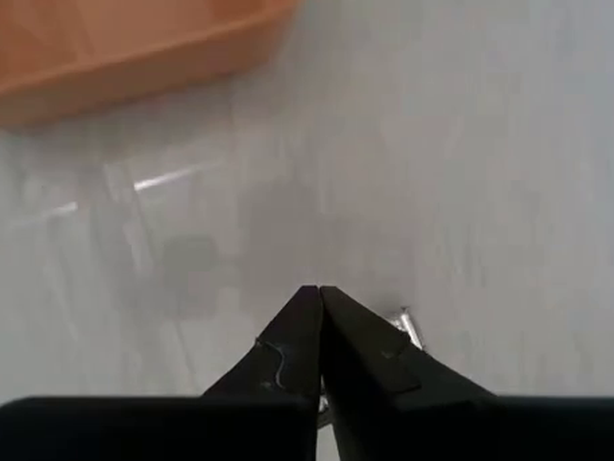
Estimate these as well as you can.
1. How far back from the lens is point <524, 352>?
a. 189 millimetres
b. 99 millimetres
a
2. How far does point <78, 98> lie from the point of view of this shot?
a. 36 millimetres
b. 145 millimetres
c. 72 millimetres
b
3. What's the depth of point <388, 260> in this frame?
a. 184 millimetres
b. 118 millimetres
a
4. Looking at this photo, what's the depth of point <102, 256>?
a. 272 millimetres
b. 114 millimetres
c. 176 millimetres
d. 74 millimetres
c
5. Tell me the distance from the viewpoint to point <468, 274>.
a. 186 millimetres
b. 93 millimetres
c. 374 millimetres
a
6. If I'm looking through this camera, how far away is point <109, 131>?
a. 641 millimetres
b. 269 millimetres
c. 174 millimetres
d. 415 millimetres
c
